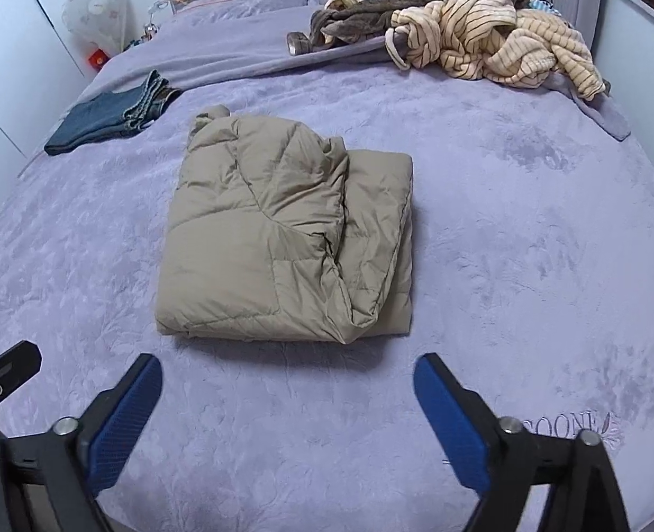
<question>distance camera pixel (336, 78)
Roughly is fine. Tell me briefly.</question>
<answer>About 648 mm from the camera.</answer>
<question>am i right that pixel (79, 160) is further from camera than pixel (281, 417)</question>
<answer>yep</answer>
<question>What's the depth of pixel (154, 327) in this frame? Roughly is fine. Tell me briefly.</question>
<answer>Roughly 393 mm from the viewpoint.</answer>
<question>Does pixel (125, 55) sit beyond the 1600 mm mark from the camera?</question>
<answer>nope</answer>
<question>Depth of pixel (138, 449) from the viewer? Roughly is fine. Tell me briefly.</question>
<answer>Roughly 290 mm from the viewpoint.</answer>
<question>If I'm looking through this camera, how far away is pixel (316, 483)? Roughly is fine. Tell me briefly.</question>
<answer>Somewhere near 271 mm.</answer>
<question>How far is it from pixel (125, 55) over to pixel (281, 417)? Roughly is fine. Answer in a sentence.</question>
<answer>I'd say 1453 mm.</answer>
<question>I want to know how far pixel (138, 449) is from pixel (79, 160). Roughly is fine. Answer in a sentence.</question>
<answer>My estimate is 722 mm.</answer>
